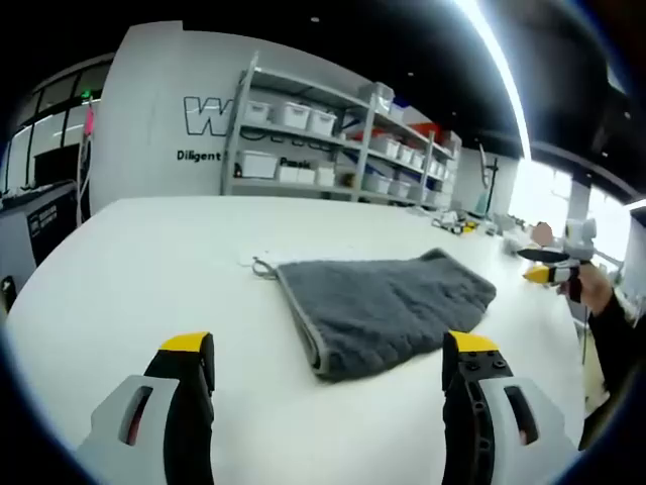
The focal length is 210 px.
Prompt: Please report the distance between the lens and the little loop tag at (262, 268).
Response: about 0.326 meters

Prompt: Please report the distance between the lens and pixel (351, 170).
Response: about 3.147 meters

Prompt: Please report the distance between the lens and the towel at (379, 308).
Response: about 0.232 meters

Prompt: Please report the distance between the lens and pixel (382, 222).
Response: about 0.831 meters

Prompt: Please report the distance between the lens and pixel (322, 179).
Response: about 2.606 meters

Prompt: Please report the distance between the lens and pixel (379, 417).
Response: about 0.124 meters

